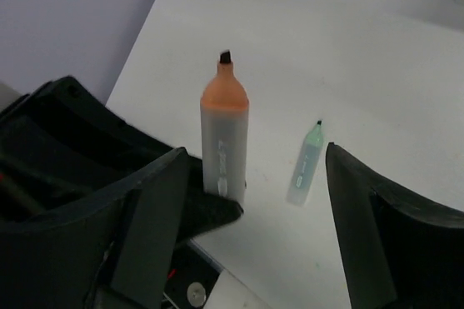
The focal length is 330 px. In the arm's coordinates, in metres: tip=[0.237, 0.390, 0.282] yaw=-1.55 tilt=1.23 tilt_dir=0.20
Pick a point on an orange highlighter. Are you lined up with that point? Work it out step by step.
Orange highlighter: pixel (225, 104)
Where the gripper would land if it went straight down: (370, 190)
Error right in the image ~ -0.009 m
Error up in the image ~ 0.021 m
Image right, in the arm's axes = (cos(yaw), sin(yaw)) = (cos(-1.55), sin(-1.55)) = (0.021, -1.000)
Image up, in the arm's axes = (-sin(yaw), cos(yaw)) = (1.000, 0.021)
Move = error right * image right + error up * image up = -0.009 * (0.021, -1.000) + 0.021 * (1.000, 0.021) = (0.021, 0.009) m
Goal = tip + move = (0.237, 0.390) + (0.021, 0.009) = (0.258, 0.399) m
Distance to move = sqrt(0.021**2 + 0.009**2) = 0.023 m
Lined up (within 0.02 m)? 0.023 >= 0.02, so no
